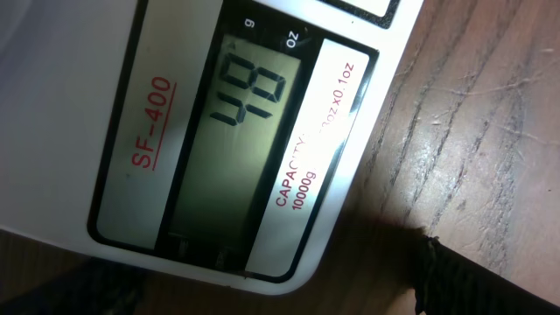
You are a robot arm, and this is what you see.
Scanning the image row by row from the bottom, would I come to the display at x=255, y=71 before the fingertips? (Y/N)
N.
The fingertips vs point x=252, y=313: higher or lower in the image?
In the image, the fingertips appear higher than point x=252, y=313.
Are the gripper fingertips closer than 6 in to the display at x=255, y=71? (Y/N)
Y.
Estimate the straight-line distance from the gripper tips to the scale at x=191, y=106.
The scale at x=191, y=106 is 2.2 in away.
